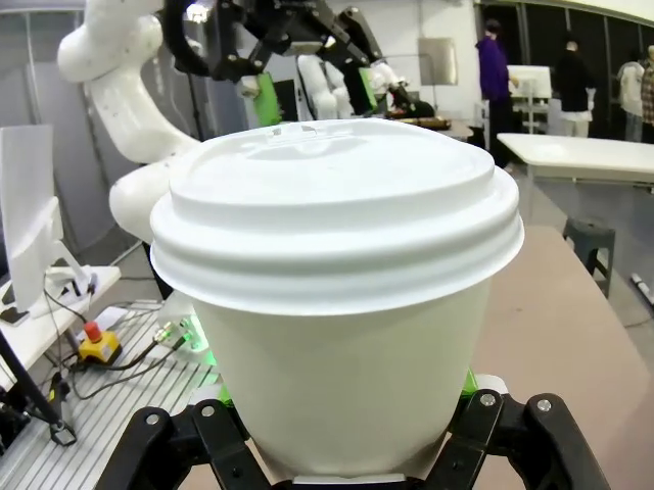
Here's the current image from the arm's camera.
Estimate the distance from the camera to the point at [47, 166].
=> 82.6 cm
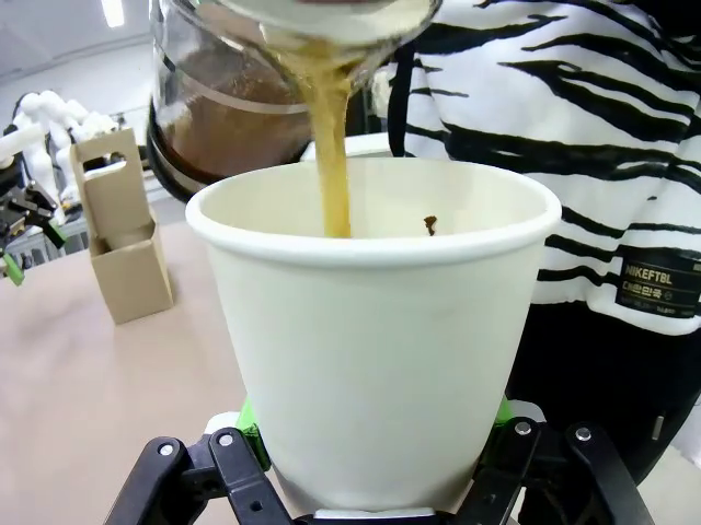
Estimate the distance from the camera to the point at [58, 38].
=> 336.9 cm
